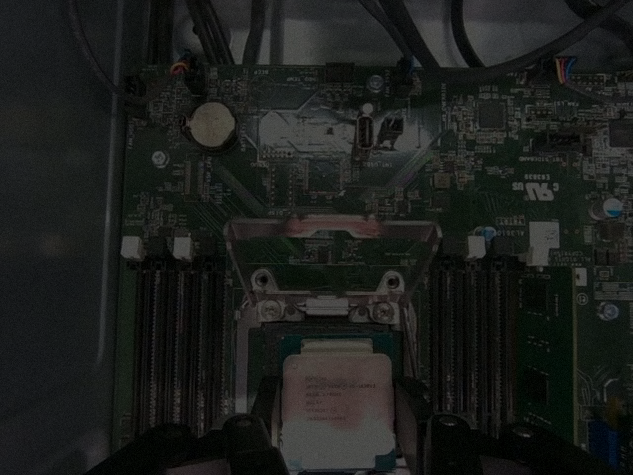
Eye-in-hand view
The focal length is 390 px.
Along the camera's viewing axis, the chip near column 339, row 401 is 15 centimeters out.
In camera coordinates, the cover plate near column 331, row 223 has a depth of 17 centimeters.
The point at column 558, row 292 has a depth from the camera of 14 centimeters.
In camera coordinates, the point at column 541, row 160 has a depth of 17 centimeters.
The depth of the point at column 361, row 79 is 18 centimeters.
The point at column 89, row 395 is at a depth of 15 centimeters.
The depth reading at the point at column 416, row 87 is 18 centimeters.
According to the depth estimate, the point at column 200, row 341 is 17 centimeters from the camera.
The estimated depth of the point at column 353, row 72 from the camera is 17 centimeters.
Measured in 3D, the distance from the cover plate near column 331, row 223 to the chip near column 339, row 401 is 7 centimeters.
